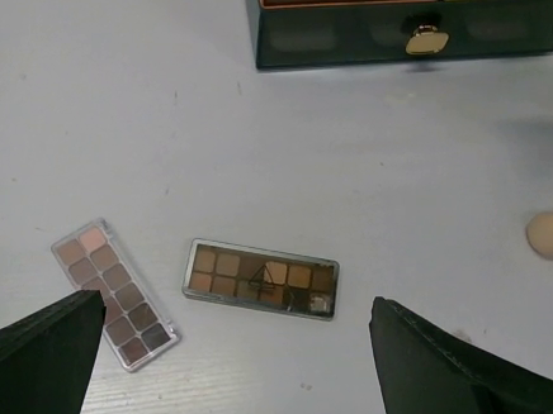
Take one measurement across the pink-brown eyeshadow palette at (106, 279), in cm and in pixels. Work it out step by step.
Physical size ~ 13.0 cm
Opposite edges: (76, 231), (155, 356)
Size in the image = sqrt((155 - 76)**2 + (356 - 231)**2) = 148 px
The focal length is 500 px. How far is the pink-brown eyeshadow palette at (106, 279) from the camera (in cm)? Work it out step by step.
Depth = focal length * physical size / size in the image = 500 * 13.0 / 148 = 43.9 cm
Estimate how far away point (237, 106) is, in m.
0.49
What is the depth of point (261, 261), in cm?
43.3
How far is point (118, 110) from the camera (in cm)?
48.4
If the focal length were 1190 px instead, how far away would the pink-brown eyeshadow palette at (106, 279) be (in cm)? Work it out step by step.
Depth = focal length * physical size / size in the image = 1190 * 13.0 / 148 = 104.5 cm
